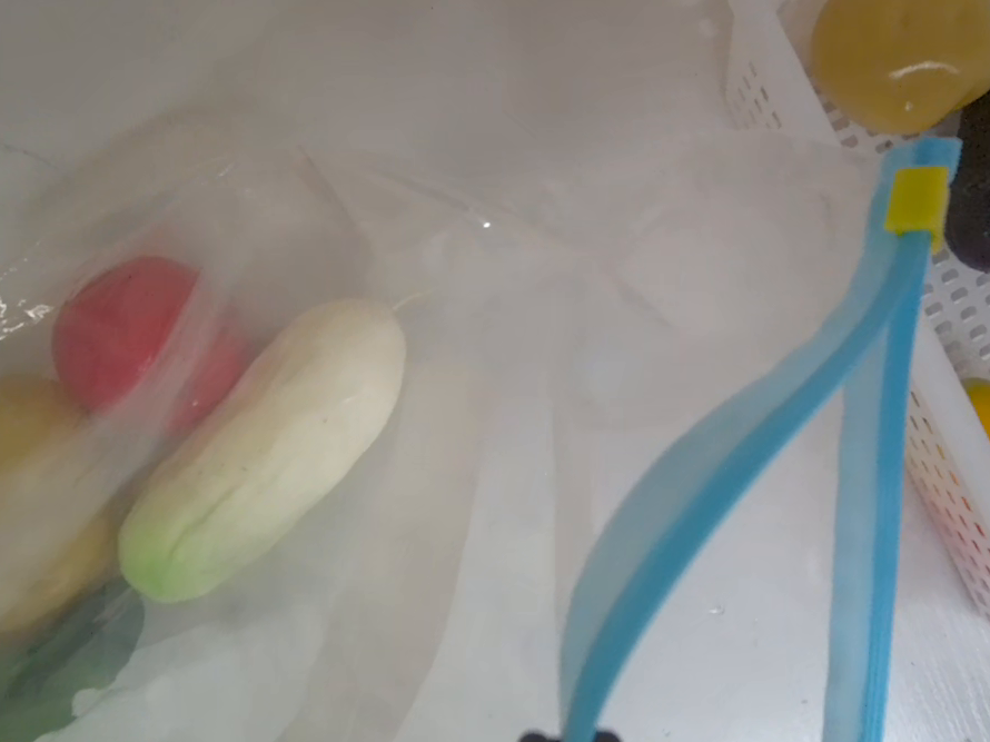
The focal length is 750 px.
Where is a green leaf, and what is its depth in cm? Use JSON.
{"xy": [15, 702], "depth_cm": 28.2}
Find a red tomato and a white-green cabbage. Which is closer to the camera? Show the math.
Red tomato: pixel (124, 333), depth ≈ 28.8 cm
White-green cabbage: pixel (268, 449), depth ≈ 26.1 cm
Comparison: 26.1 < 28.8
Answer: white-green cabbage
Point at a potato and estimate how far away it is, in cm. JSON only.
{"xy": [904, 38], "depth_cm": 31.1}
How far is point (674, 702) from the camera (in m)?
0.32
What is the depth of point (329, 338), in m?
0.27
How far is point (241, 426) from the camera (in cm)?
26.4
